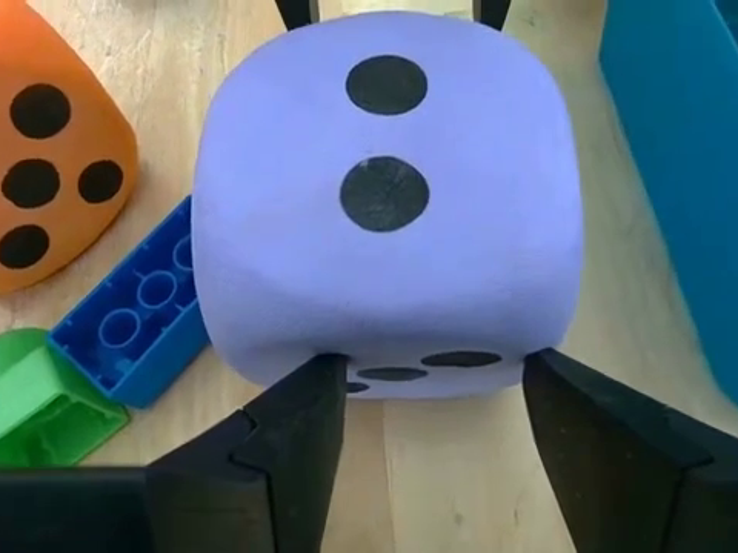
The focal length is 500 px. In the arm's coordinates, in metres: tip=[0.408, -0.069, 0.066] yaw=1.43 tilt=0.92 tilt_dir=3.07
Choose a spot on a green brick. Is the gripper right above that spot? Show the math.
Green brick: at (16, 406)
Going straight down, the gripper lands at: (432, 363)
Error right in the picture: about -0.113 m
Error up in the picture: about -0.001 m
Picture right, in the arm's axes = (cos(yaw), sin(yaw)) = (cos(1.43), sin(1.43)) = (0.140, 0.990)
Picture up, in the arm's axes = (-sin(yaw), cos(yaw)) = (-0.990, 0.140)
Move = error right * picture right + error up * picture up = -0.113 * (0.140, 0.990) + (-0.001) * (-0.990, 0.140) = (-0.015, -0.112) m
Target = tip + move = (0.408, -0.069) + (-0.015, -0.112) = (0.393, -0.181) m
Distance to move = sqrt((-0.015)^2 + (-0.112)^2) = 0.113 m
Lined up (within 0.02 m)? 0.113 >= 0.02, so no
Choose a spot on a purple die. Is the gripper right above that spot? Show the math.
Purple die: at (383, 201)
Going straight down, the gripper lands at: (432, 363)
Error right in the picture: about -0.008 m
Error up in the picture: about 0.020 m
Picture right, in the arm's axes = (cos(yaw), sin(yaw)) = (cos(1.43), sin(1.43)) = (0.140, 0.990)
Picture up, in the arm's axes = (-sin(yaw), cos(yaw)) = (-0.990, 0.140)
Move = error right * picture right + error up * picture up = -0.008 * (0.140, 0.990) + 0.020 * (-0.990, 0.140) = (-0.021, -0.005) m
Target = tip + move = (0.408, -0.069) + (-0.021, -0.005) = (0.387, -0.074) m
Distance to move = sqrt((-0.021)^2 + (-0.005)^2) = 0.022 m
Lined up (within 0.02 m)? 0.022 >= 0.02, so no
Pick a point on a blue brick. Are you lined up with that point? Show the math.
Blue brick: at (139, 314)
Going straight down, the gripper lands at: (432, 363)
Error right in the picture: about -0.091 m
Error up in the picture: about 0.031 m
Picture right, in the arm's axes = (cos(yaw), sin(yaw)) = (cos(1.43), sin(1.43)) = (0.140, 0.990)
Picture up, in the arm's axes = (-sin(yaw), cos(yaw)) = (-0.990, 0.140)
Move = error right * picture right + error up * picture up = -0.091 * (0.140, 0.990) + 0.031 * (-0.990, 0.140) = (-0.043, -0.086) m
Target = tip + move = (0.408, -0.069) + (-0.043, -0.086) = (0.365, -0.155) m
Distance to move = sqrt((-0.043)^2 + (-0.086)^2) = 0.096 m
Lined up (within 0.02 m)? 0.096 >= 0.02, so no
